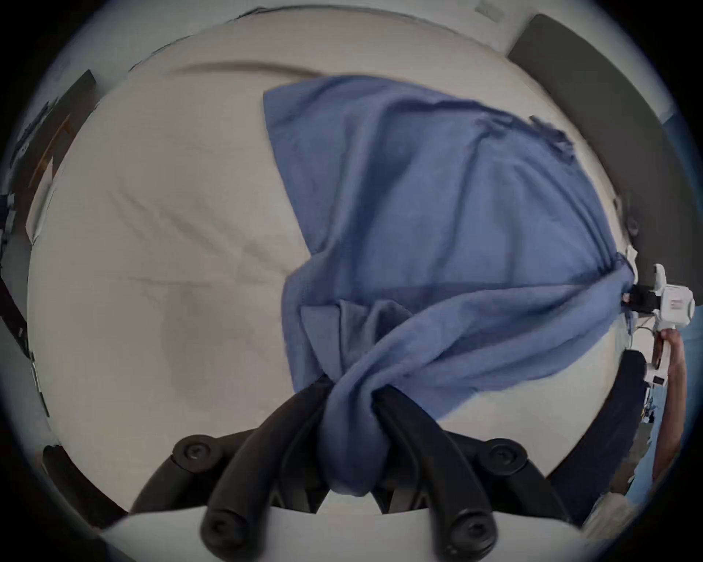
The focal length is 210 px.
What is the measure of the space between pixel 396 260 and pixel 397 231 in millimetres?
23

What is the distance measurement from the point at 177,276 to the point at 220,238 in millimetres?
47

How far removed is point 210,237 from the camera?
5.10 inches

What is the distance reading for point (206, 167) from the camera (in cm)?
13.0

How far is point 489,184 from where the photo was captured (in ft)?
0.53

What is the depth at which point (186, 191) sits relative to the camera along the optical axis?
0.406 ft

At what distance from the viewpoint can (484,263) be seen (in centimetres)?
15.3

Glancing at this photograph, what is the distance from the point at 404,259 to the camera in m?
0.15

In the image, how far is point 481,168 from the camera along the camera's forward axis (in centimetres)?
16.3

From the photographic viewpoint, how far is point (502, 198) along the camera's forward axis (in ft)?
0.53

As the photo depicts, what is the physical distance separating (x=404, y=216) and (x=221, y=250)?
0.14m

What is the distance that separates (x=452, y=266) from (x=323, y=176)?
127 mm

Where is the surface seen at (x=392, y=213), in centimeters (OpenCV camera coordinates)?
(3.2, -5.4, 15.5)

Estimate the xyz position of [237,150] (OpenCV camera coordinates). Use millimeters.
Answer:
(-99, -114, 139)

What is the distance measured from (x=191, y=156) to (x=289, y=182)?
3.96 inches

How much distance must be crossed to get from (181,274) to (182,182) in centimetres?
7.9

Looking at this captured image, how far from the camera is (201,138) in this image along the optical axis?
0.13 meters

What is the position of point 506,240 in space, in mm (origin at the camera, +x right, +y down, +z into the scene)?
(143, -38, 156)
